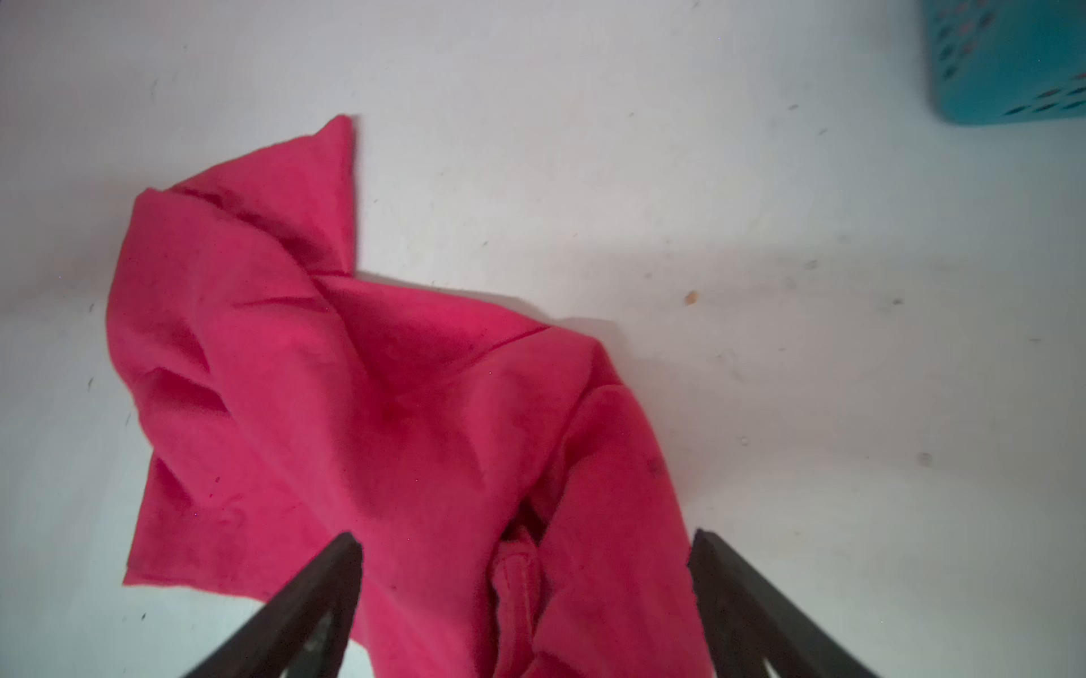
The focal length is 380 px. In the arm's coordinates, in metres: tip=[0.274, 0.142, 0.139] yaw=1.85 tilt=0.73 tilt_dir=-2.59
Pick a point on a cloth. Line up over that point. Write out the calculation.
Cloth: pixel (427, 370)
Where the gripper would land: (574, 485)
Error right in the picture: about -0.090 m
Error up in the picture: about 0.063 m
Picture right, in the arm's axes = (cos(yaw), sin(yaw)) = (cos(1.85), sin(1.85)) = (-0.276, 0.961)
Picture up, in the arm's axes = (-sin(yaw), cos(yaw)) = (-0.961, -0.276)
Move = error right * picture right + error up * picture up = -0.090 * (-0.276, 0.961) + 0.063 * (-0.961, -0.276) = (-0.036, -0.104) m
Goal = tip + move = (0.274, 0.142) + (-0.036, -0.104) = (0.238, 0.038) m
Distance to move = sqrt((-0.036)^2 + (-0.104)^2) = 0.110 m
Lined up before the move (within 0.02 m)? 0.110 >= 0.02, so no
